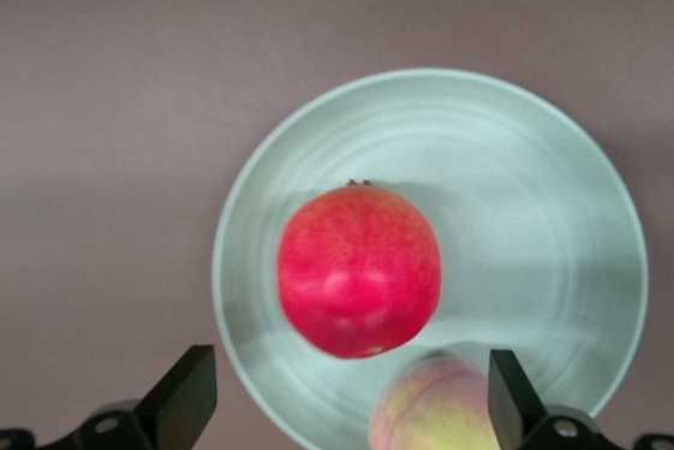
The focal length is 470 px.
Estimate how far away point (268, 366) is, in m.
0.271
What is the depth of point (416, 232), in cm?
21.9
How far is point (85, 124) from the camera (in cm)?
27.8
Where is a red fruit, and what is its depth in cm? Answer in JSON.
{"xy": [358, 268], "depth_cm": 20.0}
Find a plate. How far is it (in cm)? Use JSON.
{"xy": [529, 223], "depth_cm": 26.3}
